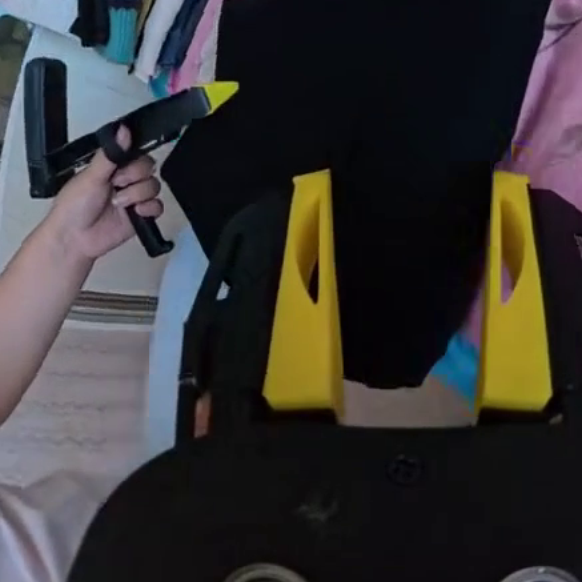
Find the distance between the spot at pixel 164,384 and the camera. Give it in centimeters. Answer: 41.4 cm.
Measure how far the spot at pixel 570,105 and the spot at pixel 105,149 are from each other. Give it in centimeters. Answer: 30.9 cm.
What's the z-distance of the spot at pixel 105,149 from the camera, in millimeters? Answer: 264 mm.
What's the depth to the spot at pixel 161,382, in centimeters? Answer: 41.9 cm.
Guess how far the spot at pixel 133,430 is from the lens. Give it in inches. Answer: 57.1 in.
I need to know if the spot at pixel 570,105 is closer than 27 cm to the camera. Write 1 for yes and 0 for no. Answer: 1
